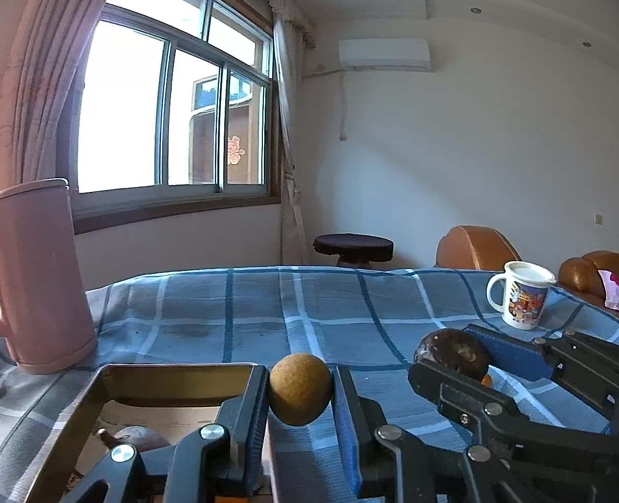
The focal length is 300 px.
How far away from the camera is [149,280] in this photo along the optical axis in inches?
16.71

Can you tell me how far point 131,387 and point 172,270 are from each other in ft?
4.320

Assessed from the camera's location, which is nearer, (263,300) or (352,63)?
(263,300)

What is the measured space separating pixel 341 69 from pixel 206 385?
2.875 m

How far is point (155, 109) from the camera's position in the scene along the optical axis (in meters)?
1.304

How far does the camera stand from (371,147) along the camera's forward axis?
8.219ft

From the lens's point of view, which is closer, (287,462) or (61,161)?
(287,462)

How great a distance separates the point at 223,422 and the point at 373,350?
11.55 inches

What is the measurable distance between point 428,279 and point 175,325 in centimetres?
41.1

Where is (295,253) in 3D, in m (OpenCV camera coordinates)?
(-0.122, 0.019, 2.608)

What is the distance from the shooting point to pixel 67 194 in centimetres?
28.4

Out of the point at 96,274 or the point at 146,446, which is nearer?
the point at 146,446

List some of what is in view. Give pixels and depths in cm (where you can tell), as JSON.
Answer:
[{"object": "pink kettle", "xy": [26, 278]}, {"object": "small tan-brown round fruit", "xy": [299, 389], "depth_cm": 9.7}, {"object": "printed mug", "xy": [522, 300], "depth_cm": 40.0}, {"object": "dark reddish fruit", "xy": [143, 438], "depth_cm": 13.6}, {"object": "metal tray", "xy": [177, 371], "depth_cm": 22.3}]

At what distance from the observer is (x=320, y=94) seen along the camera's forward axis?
2.549 meters

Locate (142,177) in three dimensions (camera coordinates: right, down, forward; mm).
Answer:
(-817, -398, 1307)

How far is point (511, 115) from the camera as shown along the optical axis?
6.530 feet

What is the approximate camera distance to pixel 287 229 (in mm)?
2587

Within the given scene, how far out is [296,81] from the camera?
88.94 inches
